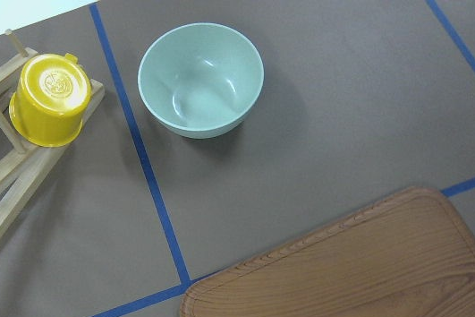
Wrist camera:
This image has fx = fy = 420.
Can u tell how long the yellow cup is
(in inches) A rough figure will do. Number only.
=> 4
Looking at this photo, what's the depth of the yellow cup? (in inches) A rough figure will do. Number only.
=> 15
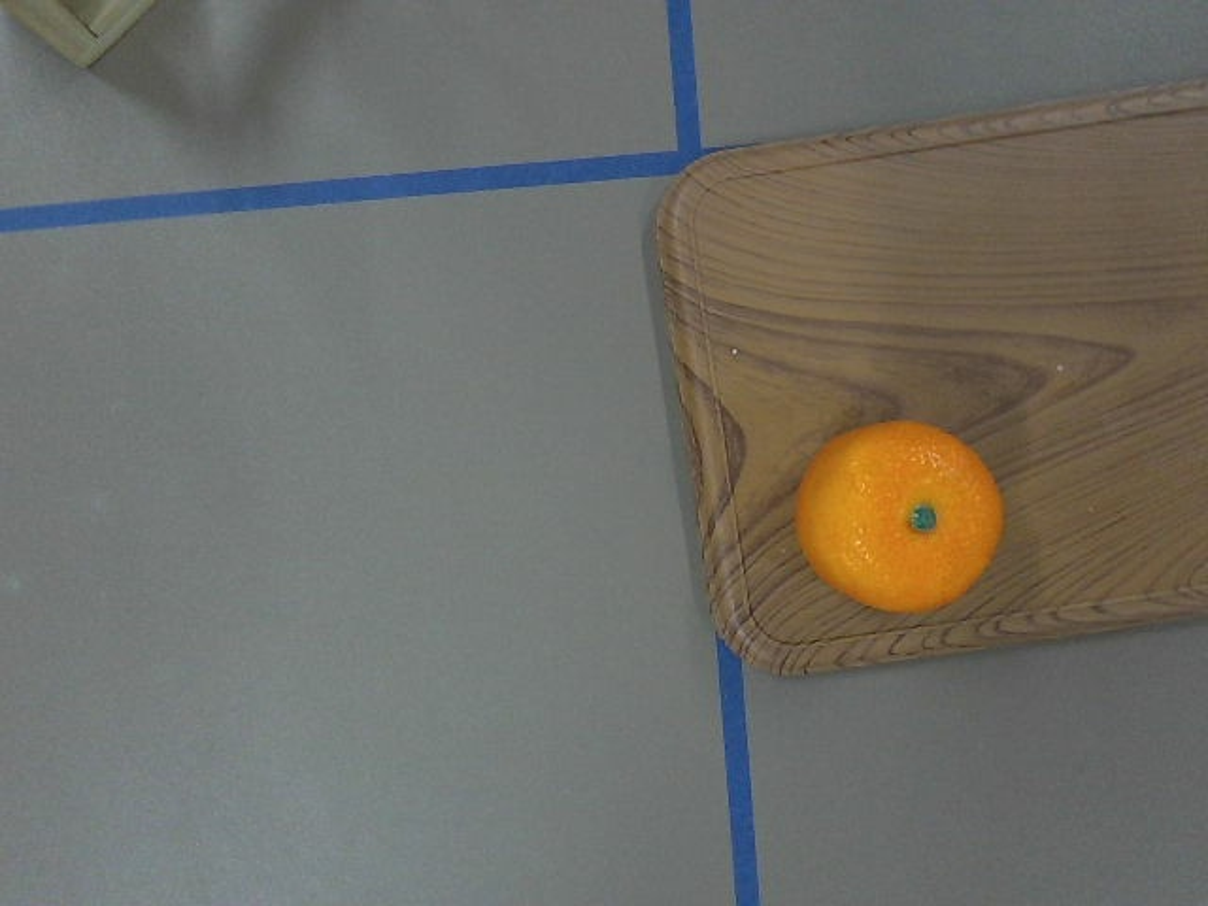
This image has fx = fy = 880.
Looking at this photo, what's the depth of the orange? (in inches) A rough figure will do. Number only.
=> 12
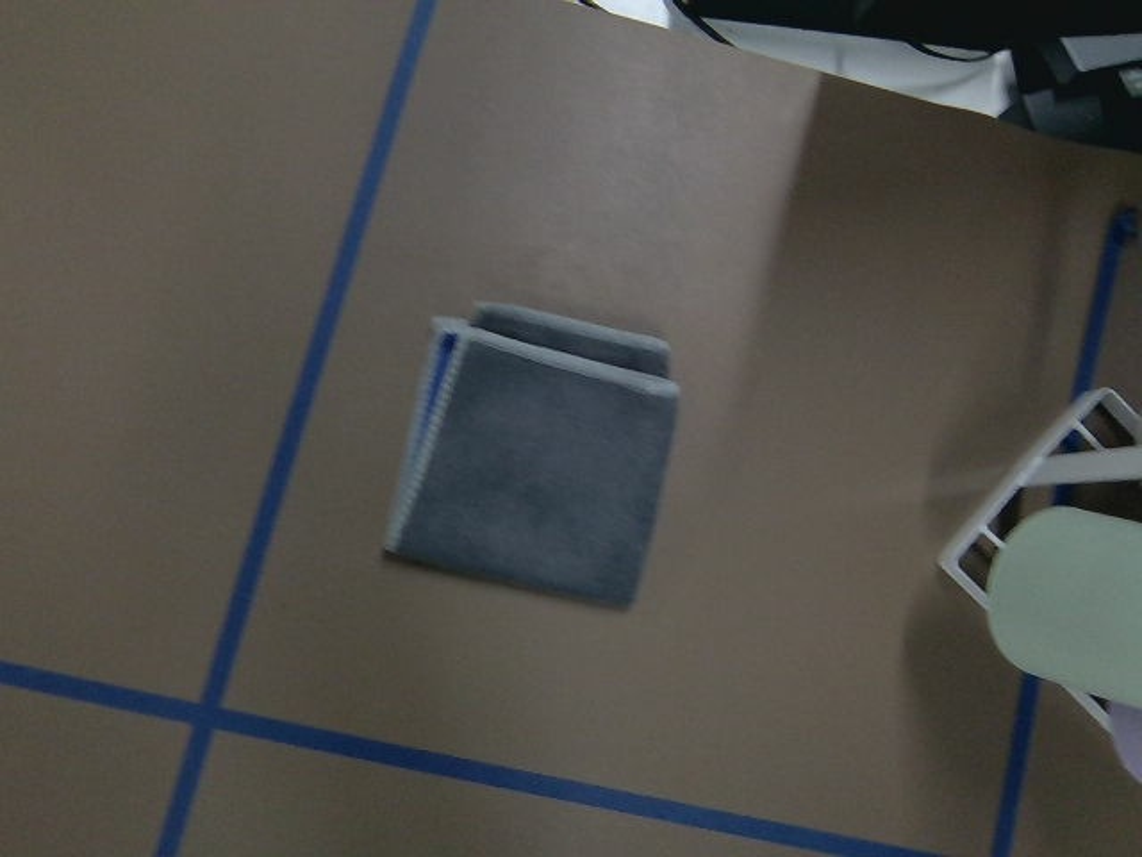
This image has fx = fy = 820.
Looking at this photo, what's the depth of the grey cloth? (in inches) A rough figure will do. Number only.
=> 16
